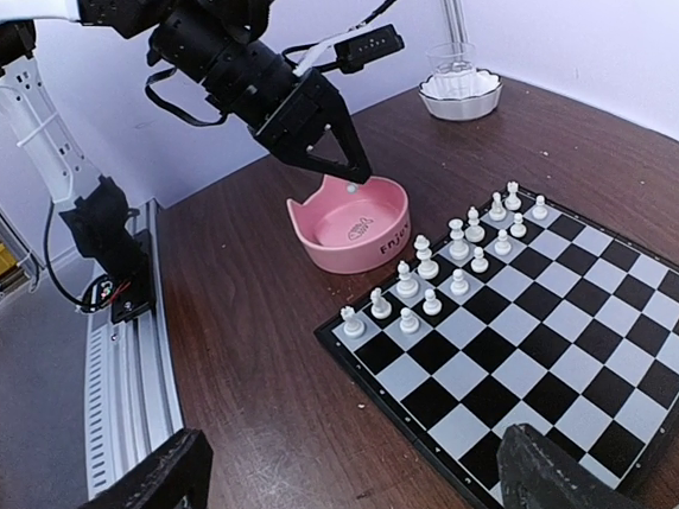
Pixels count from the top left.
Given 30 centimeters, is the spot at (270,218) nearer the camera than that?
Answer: no
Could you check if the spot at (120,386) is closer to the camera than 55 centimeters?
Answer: yes
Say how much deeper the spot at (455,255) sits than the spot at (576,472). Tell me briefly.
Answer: Estimated 30.6 centimeters.
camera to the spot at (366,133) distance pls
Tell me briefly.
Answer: 65.3 centimeters.
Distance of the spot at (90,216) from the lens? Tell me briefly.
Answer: Roughly 43.4 centimeters.
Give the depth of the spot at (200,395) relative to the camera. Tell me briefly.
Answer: 36.0 centimeters.
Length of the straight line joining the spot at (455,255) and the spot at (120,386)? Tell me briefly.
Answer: ~38.5 centimeters
